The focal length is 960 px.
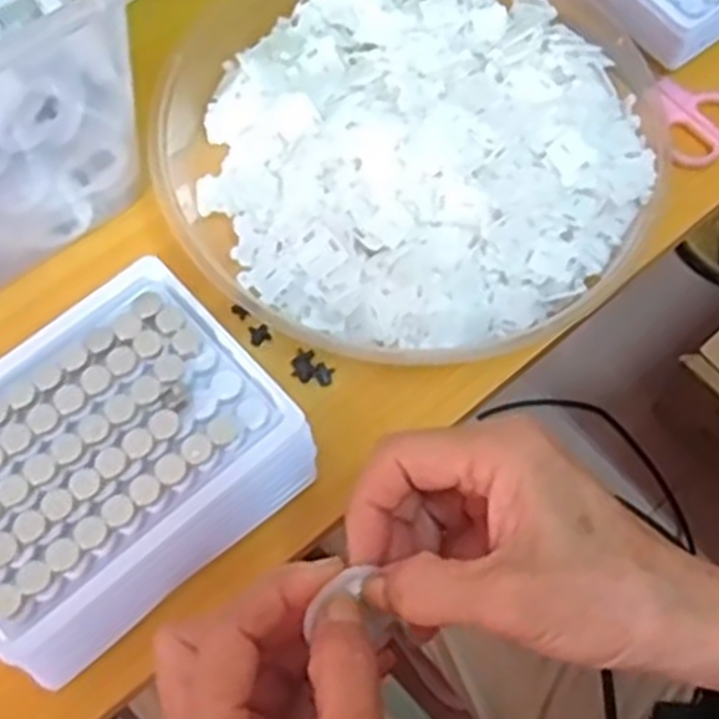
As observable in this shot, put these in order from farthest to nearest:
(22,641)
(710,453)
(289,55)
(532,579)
(710,453), (289,55), (22,641), (532,579)

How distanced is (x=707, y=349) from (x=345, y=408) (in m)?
0.485

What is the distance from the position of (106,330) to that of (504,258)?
17.3cm

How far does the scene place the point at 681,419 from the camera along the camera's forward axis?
3.033 feet

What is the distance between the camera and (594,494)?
29.1cm

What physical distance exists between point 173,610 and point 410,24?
0.296 m

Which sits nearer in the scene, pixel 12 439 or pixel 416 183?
pixel 12 439

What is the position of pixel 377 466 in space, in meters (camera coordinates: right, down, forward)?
(0.006, 0.034, 0.305)

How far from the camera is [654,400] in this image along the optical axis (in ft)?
3.102

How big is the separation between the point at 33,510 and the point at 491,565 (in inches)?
6.60

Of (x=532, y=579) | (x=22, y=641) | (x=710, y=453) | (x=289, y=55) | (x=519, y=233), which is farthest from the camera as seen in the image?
(x=710, y=453)

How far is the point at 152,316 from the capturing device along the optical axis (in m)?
0.376

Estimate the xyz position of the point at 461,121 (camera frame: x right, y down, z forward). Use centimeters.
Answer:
(4.7, -10.8, 43.3)

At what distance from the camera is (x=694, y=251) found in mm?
990

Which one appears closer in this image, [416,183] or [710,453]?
[416,183]

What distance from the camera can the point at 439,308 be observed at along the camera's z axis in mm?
417

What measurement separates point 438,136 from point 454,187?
26mm

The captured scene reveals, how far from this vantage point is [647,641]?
275mm

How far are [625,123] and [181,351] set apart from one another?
236 mm

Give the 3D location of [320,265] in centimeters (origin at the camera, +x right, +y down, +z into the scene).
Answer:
(-1.8, -4.3, 43.6)

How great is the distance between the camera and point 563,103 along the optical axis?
43.9 cm

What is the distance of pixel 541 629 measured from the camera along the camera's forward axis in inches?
10.81

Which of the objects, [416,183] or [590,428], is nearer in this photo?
[416,183]
